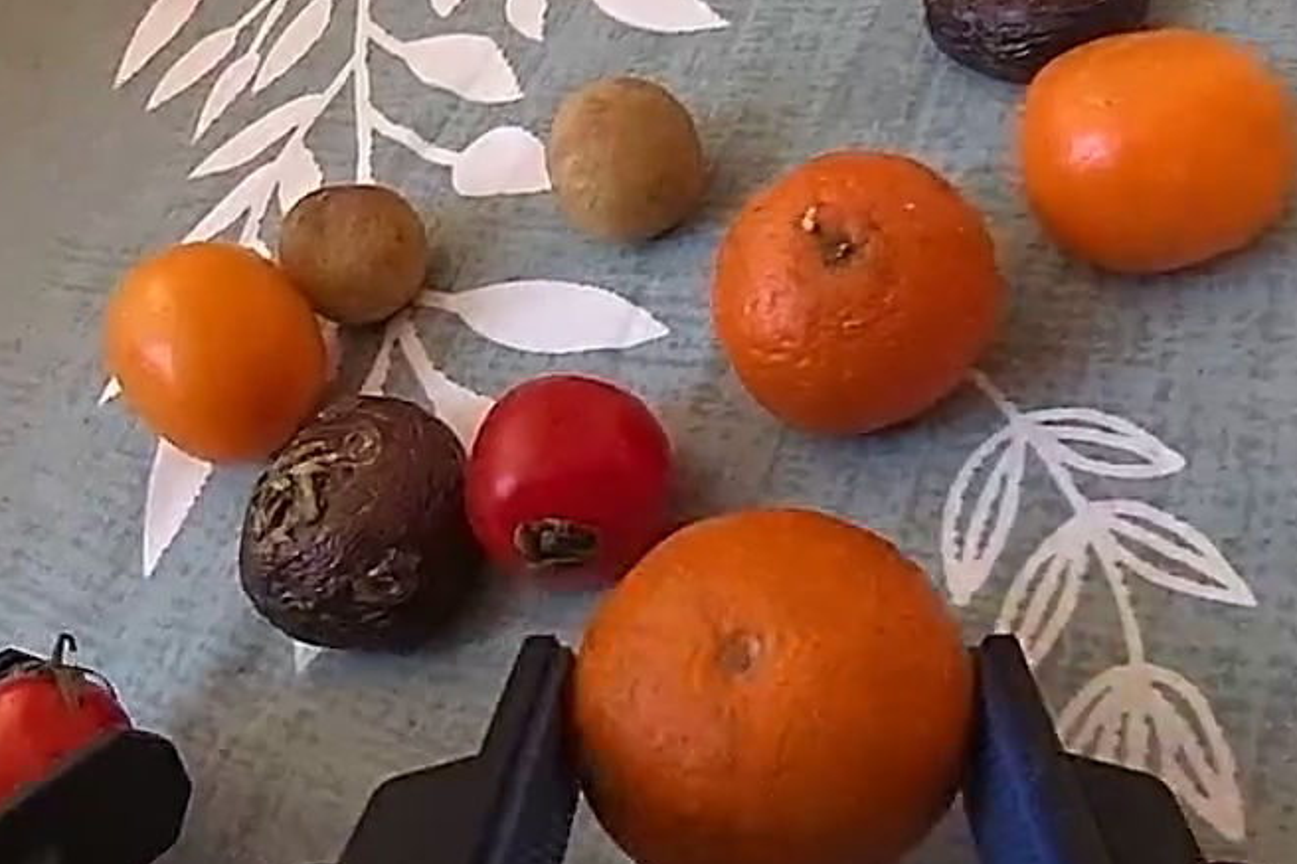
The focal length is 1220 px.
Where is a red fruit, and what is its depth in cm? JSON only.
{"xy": [570, 469], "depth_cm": 15.5}
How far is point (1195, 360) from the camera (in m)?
0.164
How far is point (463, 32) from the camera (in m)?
0.265
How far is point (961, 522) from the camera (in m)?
0.159
